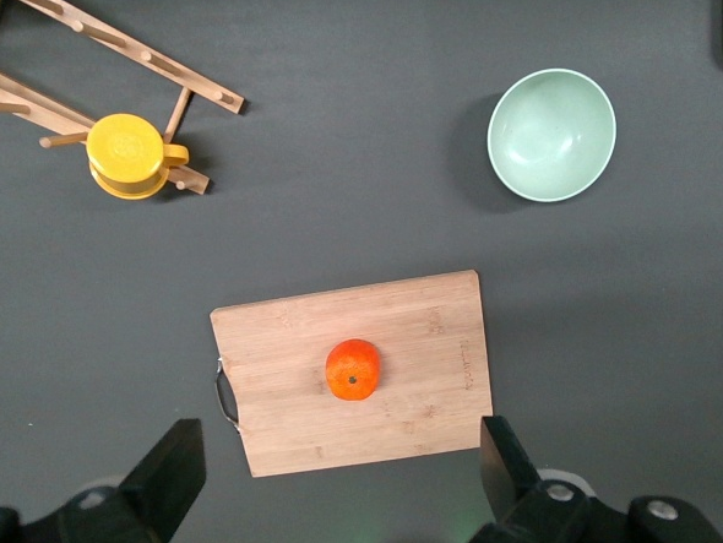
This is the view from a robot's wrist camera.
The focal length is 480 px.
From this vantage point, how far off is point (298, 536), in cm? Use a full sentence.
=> The range from the camera to point (298, 536) is 67.9 cm.
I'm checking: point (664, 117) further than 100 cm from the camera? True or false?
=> False
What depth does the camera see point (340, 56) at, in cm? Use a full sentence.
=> From where the picture was taken, point (340, 56) is about 52.5 cm away.
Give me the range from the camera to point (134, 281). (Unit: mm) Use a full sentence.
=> Measured from the camera, point (134, 281) is 593 mm away.
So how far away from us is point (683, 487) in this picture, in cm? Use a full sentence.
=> Point (683, 487) appears at a camera distance of 64.6 cm.
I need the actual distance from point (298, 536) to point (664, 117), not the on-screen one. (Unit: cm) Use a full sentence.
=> Measured point to point, point (298, 536) and point (664, 117) are 72.3 cm apart.
